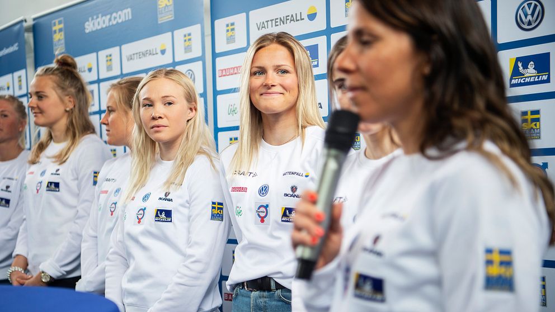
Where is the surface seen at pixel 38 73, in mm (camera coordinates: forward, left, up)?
(3213, 1620, 560)

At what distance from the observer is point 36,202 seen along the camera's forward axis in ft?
9.91

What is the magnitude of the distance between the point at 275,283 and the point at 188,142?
0.86 m

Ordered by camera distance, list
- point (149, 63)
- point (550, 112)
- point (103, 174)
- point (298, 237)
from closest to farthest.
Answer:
point (298, 237), point (550, 112), point (103, 174), point (149, 63)

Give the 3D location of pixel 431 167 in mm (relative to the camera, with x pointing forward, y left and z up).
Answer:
(777, -252, -19)

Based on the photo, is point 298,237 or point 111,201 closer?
point 298,237

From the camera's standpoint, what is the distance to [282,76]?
1969mm

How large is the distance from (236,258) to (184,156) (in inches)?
23.3

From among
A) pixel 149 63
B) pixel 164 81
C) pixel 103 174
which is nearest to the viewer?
pixel 164 81

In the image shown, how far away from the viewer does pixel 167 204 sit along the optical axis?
7.02 ft

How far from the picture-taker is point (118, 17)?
11.9ft

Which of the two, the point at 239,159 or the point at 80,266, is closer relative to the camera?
the point at 239,159

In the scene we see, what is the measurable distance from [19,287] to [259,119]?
3.62 feet

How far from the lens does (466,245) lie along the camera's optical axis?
0.68 meters

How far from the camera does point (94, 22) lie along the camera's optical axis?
3.81m

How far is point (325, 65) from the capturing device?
2.48 meters

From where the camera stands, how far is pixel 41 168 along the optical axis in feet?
10.1

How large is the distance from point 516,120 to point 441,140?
0.49 feet

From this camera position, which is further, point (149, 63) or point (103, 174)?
point (149, 63)

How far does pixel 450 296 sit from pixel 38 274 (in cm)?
274

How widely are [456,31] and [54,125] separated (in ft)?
9.78

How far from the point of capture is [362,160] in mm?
1593

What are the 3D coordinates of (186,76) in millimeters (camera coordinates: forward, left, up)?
(2418, 467, 407)
